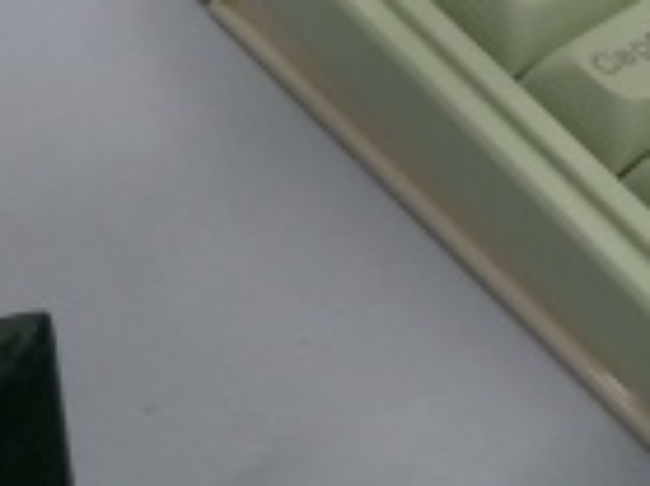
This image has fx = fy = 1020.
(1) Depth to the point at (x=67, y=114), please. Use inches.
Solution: 6.3 in.
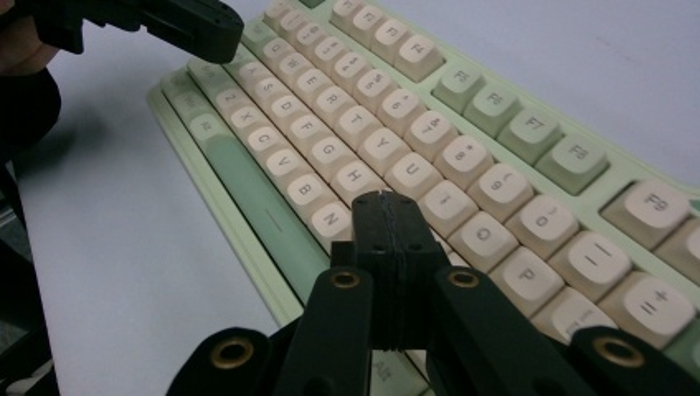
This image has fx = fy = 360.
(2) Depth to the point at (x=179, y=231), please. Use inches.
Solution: 7.3 in.
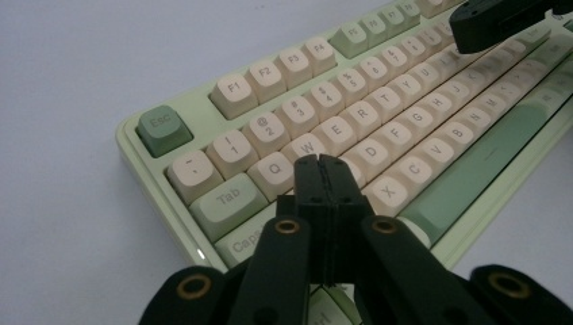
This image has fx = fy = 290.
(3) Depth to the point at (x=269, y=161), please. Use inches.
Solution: 5.1 in.
